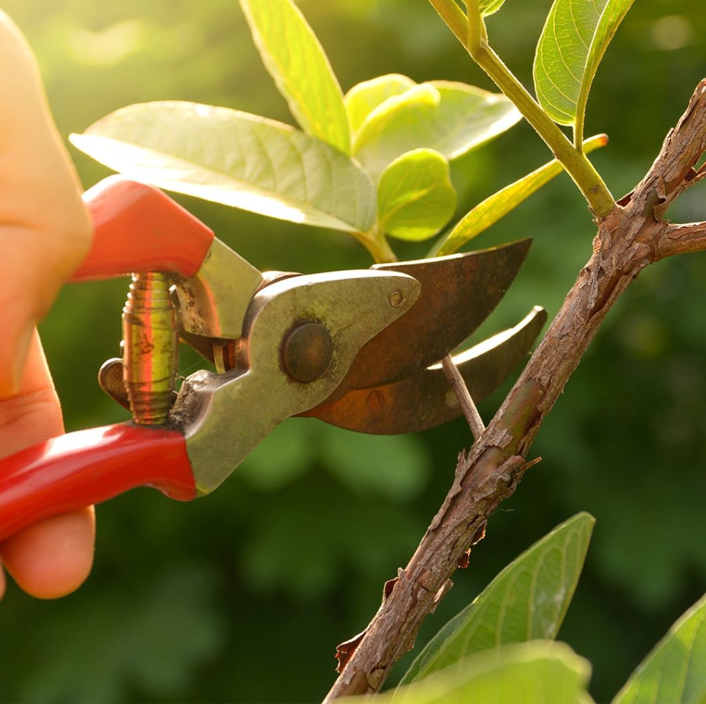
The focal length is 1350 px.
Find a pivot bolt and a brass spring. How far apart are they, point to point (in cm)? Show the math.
Pivot bolt: at (307, 352), depth ≈ 30.5 cm
Brass spring: at (149, 347), depth ≈ 29.0 cm
Gap in the image plane ≈ 3.3 cm
Depth gap = 30.5 − 29.0 = 1.5 cm
Straight-line distance = √(gap in the image plane² + depth gap²) = √(3.3² + 1.5²) = 3.6 cm
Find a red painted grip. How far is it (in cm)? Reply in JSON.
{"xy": [140, 232], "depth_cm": 28.1}
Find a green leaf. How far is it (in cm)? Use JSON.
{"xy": [234, 163], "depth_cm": 31.7}
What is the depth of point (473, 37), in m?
0.290
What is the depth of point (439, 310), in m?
0.328
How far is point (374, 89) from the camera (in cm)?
35.3
